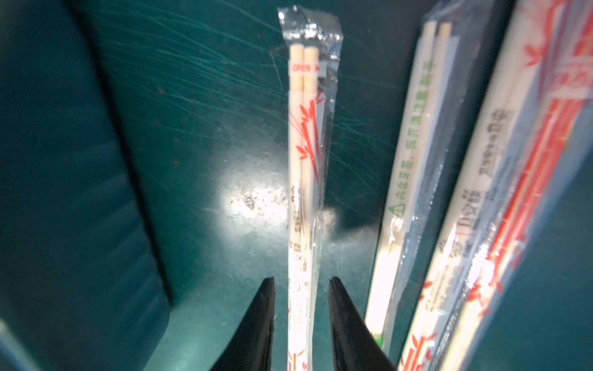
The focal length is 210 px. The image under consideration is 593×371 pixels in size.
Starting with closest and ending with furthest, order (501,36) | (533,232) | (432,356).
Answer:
(501,36)
(533,232)
(432,356)

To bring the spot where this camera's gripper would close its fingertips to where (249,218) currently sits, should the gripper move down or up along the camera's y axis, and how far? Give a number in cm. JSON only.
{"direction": "up", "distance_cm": 3.1}

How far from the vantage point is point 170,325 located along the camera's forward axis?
0.537 ft

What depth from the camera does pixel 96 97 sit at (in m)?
0.095

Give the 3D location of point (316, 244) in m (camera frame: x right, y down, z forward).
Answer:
(0.011, 0.033, 0.112)

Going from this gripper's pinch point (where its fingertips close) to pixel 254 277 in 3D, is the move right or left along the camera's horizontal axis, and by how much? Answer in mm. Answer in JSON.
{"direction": "left", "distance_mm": 26}

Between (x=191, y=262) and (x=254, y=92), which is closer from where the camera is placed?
(x=254, y=92)

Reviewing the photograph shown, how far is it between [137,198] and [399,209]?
143mm

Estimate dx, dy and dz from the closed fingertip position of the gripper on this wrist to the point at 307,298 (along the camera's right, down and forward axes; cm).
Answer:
(0.7, 1.6, 3.0)

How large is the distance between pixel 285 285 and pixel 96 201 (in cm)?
10.5

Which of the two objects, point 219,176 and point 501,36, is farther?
point 219,176

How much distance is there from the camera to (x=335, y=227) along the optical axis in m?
0.107

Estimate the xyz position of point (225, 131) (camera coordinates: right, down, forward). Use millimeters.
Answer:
(-33, -21, 98)

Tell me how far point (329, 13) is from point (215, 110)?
2.33 inches

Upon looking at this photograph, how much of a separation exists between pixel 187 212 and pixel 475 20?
0.486 ft

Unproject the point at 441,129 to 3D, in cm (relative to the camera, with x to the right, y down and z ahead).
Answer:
(5.8, -1.8, 8.3)

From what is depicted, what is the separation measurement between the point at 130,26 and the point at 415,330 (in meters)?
0.201

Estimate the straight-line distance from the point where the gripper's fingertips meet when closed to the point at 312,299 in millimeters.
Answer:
38

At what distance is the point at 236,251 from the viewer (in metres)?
0.124

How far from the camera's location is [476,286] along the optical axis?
0.339 ft

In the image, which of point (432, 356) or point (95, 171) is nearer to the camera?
point (95, 171)

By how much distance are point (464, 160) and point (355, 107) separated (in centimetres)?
5.0

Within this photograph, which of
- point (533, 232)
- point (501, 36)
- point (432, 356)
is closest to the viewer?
point (501, 36)

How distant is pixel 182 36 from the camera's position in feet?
0.281

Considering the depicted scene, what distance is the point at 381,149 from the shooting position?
0.294 feet

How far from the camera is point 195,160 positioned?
0.106 metres

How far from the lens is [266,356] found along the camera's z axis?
0.284ft
